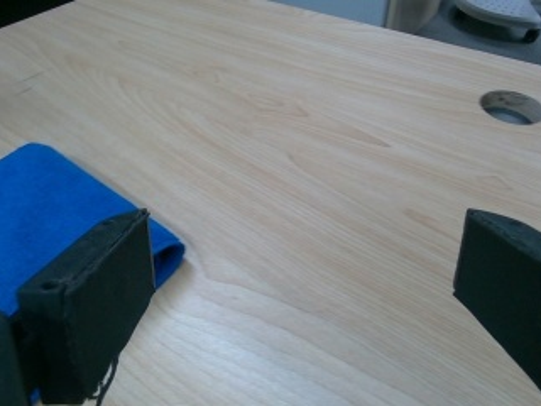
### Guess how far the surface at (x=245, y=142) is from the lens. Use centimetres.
28.4

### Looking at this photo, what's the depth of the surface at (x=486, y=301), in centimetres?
8.5

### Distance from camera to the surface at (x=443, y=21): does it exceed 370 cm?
no

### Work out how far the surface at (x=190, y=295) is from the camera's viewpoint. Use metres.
0.199

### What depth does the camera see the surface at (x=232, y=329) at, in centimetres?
18.6

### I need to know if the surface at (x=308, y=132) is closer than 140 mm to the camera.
no

